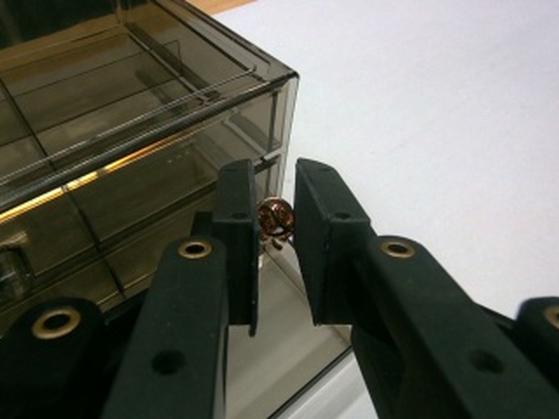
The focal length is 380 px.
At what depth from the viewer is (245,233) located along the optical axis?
0.08 meters

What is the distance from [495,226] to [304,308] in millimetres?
131

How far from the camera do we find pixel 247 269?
0.276ft

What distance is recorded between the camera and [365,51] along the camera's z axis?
0.35m

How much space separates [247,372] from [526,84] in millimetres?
330

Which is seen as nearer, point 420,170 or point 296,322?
point 296,322

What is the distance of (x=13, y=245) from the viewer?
0.315 feet

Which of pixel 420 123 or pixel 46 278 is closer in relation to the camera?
pixel 46 278

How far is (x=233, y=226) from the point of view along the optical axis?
8.2 centimetres

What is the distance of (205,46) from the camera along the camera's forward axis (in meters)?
0.15

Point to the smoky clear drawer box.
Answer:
[77, 164]

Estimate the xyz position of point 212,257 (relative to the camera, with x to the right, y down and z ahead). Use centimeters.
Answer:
(-1.3, 0.9, 7.3)

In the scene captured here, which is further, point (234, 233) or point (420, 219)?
point (420, 219)

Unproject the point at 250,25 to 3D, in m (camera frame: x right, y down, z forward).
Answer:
(-0.029, -0.181, 0.370)

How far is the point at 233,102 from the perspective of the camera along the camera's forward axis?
119mm

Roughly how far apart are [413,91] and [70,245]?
290 millimetres

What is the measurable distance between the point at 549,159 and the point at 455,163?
0.07 m

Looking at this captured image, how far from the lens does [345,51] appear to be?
1.147 feet
